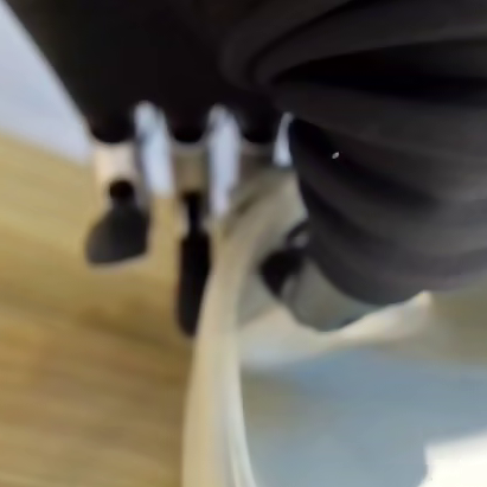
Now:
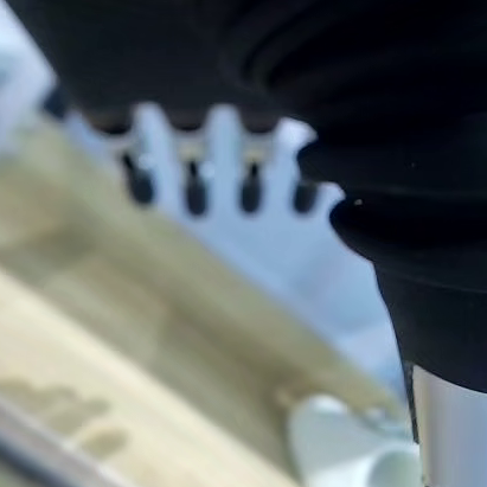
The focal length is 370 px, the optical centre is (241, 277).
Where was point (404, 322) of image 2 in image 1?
on the gripper
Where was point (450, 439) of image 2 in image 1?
moved
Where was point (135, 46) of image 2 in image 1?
on the gripper
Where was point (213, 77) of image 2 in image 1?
on the gripper
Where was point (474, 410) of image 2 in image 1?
moved
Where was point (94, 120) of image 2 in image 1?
on the gripper
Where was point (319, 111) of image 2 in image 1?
on the gripper
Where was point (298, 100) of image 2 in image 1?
on the gripper
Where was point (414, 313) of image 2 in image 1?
on the gripper
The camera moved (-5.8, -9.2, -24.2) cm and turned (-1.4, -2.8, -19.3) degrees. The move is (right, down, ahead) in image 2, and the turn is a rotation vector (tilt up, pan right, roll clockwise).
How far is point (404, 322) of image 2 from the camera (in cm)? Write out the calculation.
Same point in image 1: it moves with the camera, so can't triangulate
Estimated depth ≈ 8.1 cm
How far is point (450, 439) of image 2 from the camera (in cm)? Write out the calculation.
Same point in image 1: it moved, so can't triangulate
Estimated depth ≈ 8.6 cm
